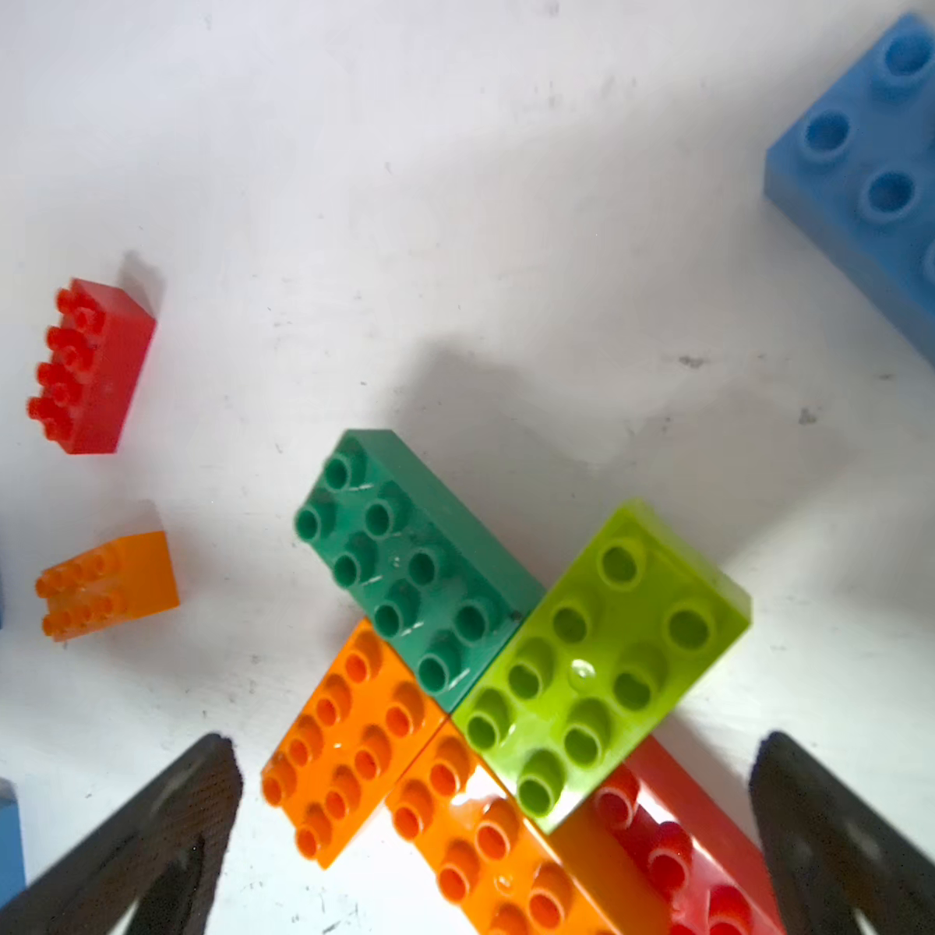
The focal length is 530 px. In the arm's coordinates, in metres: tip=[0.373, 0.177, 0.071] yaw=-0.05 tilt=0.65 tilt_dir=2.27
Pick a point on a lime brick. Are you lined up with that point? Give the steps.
Lime brick: at (601, 647)
Going straight down, the gripper lands at: (542, 711)
Gap right in the picture ≈ 0.013 m
Gap up in the picture ≈ 0.015 m
Picture right, in the arm's axes = (cos(yaw), sin(yaw)) = (cos(-0.05), sin(-0.05)) = (0.999, -0.050)
Picture up, in the arm's axes = (-sin(yaw), cos(yaw)) = (0.050, 0.999)
Move = gap right × picture right + gap up × picture up = 0.013 × (0.999, -0.050) + 0.015 × (0.050, 0.999) = (0.014, 0.014) m
Goal = tip + move = (0.373, 0.177) + (0.014, 0.014) = (0.387, 0.191) m
Length of the move = √(0.014² + 0.014²) = 0.01980 m
Lined up (within 0.02 m)? 0.01980 < 0.02, so yes
